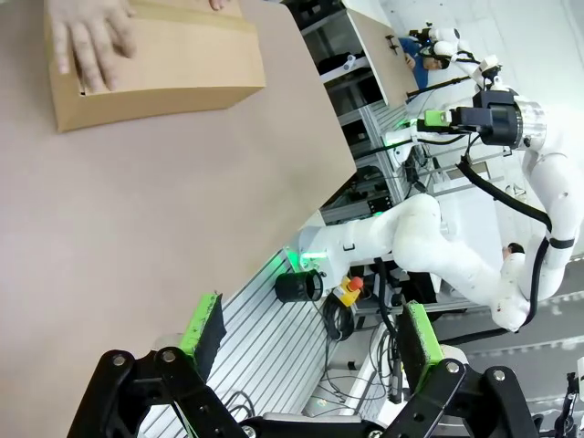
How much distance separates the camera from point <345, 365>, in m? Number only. 1.035
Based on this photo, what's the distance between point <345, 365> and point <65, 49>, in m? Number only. 1.104
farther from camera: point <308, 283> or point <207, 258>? point <308, 283>
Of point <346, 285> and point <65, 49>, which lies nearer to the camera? point <65, 49>
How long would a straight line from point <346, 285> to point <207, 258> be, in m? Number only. 0.595
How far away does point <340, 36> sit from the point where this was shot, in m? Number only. 2.847
